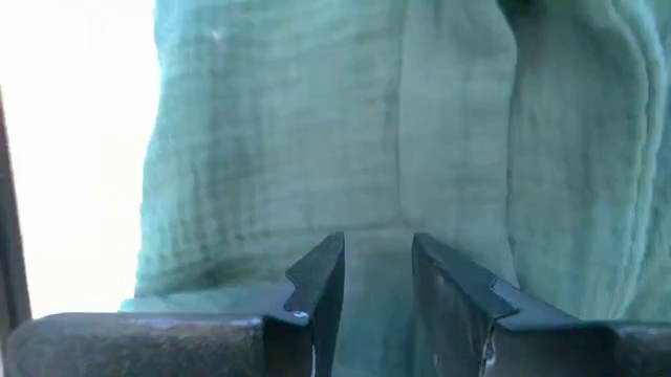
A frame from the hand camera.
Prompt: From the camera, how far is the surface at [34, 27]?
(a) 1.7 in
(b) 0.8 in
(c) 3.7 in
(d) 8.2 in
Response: (d) 8.2 in

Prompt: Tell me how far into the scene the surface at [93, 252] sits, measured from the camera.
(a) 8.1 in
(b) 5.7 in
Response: (a) 8.1 in

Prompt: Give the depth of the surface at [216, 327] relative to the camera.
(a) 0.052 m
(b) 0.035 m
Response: (b) 0.035 m

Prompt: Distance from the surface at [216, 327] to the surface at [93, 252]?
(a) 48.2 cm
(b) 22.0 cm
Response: (b) 22.0 cm

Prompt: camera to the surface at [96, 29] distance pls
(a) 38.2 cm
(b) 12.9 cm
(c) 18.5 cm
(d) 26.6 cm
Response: (c) 18.5 cm

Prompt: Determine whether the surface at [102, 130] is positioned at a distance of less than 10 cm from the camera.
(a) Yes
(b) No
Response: (b) No

